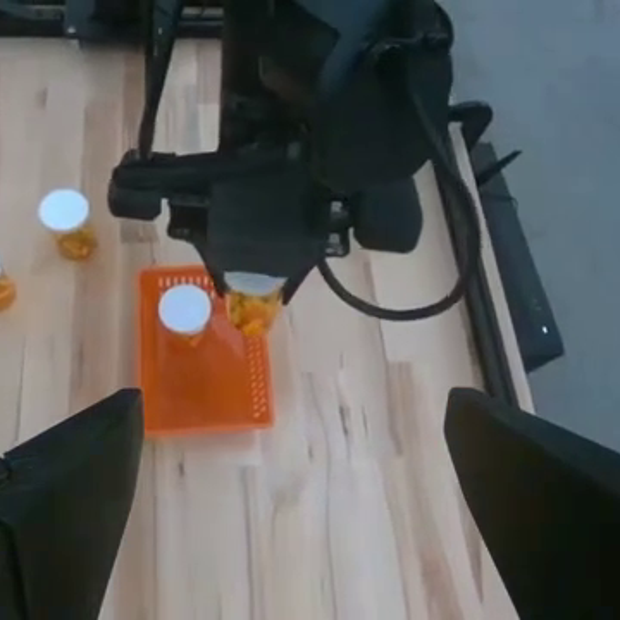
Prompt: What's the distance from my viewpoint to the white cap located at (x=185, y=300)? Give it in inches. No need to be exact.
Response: 19

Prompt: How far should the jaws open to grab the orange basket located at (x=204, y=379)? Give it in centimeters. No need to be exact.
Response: 12

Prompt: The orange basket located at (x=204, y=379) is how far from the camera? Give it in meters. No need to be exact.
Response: 0.53

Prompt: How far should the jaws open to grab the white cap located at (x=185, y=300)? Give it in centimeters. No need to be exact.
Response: 4

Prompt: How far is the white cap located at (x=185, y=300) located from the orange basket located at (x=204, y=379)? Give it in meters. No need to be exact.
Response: 0.09

